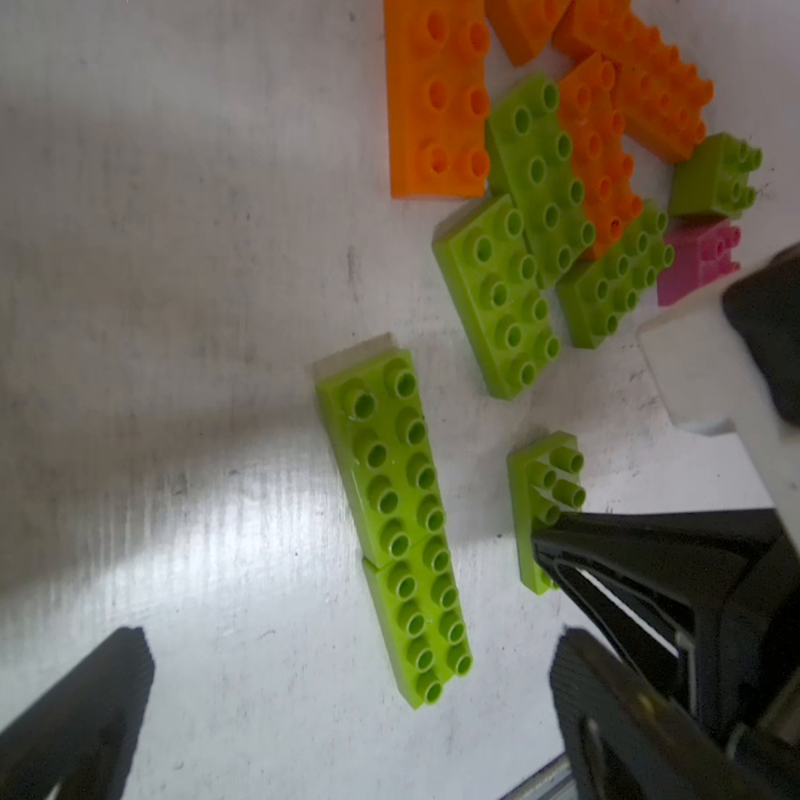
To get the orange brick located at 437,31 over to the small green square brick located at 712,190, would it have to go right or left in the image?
Right
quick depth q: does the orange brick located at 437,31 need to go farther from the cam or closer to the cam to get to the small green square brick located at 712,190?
Farther
